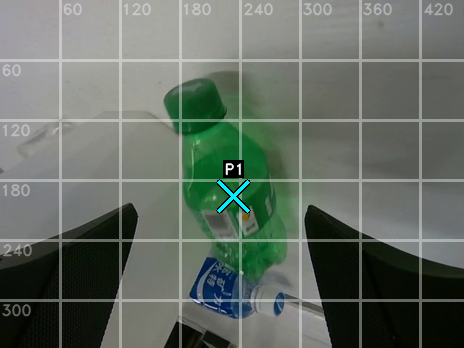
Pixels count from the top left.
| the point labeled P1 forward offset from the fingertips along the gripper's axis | 18 mm |
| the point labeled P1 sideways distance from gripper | right: 7 mm |
